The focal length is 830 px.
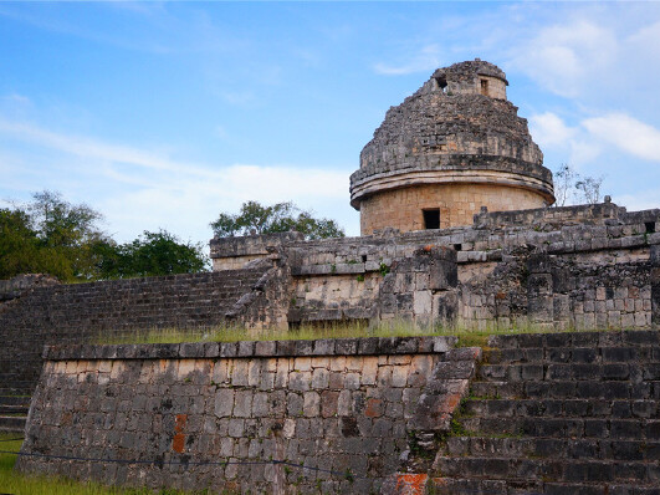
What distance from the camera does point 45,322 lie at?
65.0ft

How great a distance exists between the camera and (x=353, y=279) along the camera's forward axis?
16.3 meters

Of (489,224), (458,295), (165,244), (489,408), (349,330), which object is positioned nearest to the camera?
(489,408)

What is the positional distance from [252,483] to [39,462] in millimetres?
3757

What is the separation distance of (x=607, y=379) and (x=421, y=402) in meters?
1.70

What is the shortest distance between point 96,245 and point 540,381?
105ft

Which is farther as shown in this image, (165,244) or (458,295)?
(165,244)

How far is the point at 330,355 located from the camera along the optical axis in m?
9.41

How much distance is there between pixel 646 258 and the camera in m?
13.9

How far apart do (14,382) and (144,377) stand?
778cm

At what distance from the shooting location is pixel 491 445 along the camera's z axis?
7.26 metres

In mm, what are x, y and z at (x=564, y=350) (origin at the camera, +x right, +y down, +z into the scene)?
(2285, 998, 8095)

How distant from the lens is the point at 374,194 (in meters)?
21.6

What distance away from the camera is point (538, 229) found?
16588 millimetres

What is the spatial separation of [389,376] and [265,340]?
1.93 meters

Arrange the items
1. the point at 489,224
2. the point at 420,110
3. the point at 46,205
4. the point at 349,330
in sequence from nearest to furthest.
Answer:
the point at 349,330 → the point at 489,224 → the point at 420,110 → the point at 46,205

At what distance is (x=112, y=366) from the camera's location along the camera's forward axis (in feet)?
37.0

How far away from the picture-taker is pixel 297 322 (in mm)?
16490

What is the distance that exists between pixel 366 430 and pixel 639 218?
7.66m

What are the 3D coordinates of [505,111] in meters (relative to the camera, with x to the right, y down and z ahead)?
(4.56, -3.54, 21.61)

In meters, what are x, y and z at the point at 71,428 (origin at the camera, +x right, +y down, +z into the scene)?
(-3.56, 2.49, 11.34)

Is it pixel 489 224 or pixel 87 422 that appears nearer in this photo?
pixel 87 422
